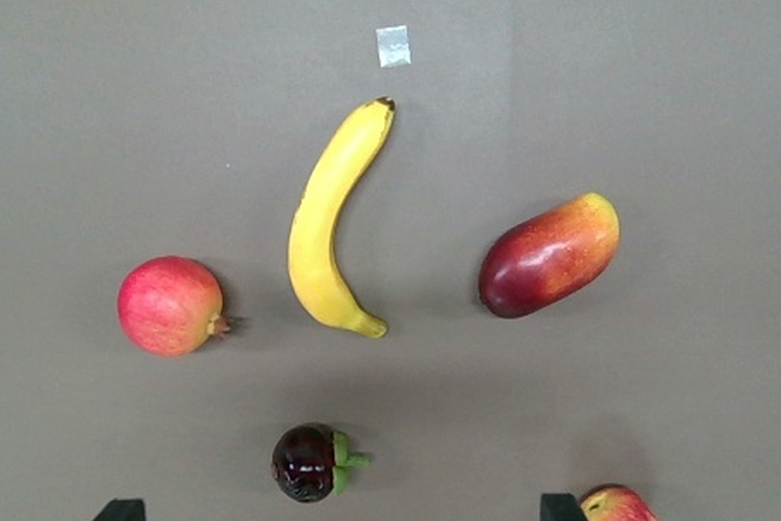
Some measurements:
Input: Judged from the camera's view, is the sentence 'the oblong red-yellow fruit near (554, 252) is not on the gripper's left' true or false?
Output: true
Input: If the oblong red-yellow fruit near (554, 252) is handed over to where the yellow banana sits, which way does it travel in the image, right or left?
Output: left
